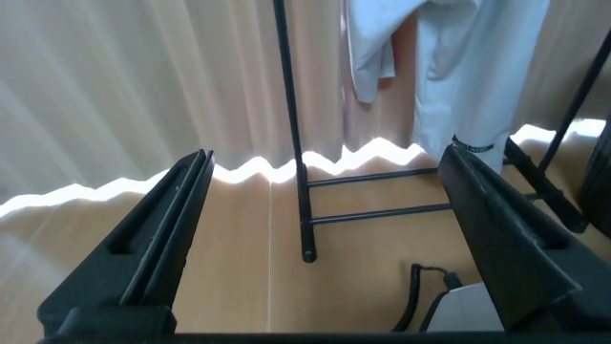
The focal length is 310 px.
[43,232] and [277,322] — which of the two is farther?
[43,232]

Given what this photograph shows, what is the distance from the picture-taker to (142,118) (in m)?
1.052

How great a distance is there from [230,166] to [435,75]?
29.92 inches

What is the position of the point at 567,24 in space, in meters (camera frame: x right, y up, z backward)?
(0.784, 0.426, -0.888)

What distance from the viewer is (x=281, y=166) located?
3.847 feet

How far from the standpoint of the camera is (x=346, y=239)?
36.70 inches

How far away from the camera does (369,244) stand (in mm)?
911

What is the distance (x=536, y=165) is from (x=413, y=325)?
728 millimetres

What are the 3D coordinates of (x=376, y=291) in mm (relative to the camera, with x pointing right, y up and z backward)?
(205, -313, -807)

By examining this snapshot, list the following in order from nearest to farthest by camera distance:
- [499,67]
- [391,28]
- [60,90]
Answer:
1. [499,67]
2. [391,28]
3. [60,90]

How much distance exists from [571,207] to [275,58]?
94.4 cm

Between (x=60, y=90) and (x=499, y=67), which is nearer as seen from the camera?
(x=499, y=67)

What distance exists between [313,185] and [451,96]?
1.755ft

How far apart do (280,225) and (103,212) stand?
2.258 ft

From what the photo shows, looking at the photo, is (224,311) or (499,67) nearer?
(499,67)

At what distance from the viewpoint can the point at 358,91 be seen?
3.108 feet

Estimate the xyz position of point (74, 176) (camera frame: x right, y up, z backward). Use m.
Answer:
(-0.862, -0.018, -1.207)

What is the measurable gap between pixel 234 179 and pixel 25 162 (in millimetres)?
764

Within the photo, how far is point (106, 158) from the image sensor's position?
1154 millimetres

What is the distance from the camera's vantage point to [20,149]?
3.627ft

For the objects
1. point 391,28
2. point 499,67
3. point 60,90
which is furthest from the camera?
point 60,90

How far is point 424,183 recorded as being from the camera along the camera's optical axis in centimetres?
105.1

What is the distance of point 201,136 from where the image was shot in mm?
1130
